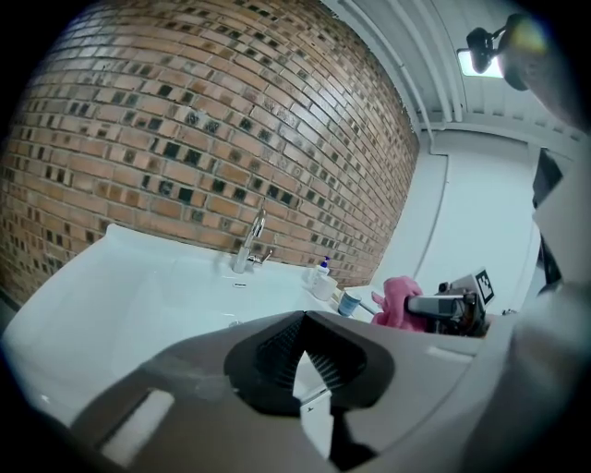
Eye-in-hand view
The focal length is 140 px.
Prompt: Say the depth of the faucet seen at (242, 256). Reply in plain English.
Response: The faucet seen at (242, 256) sits 482 mm from the camera.

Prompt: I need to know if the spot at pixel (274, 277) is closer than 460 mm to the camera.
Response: nope

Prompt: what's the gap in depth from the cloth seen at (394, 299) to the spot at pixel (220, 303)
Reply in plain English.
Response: Depth-wise, the spot at pixel (220, 303) exceeds the cloth seen at (394, 299) by 187 mm.

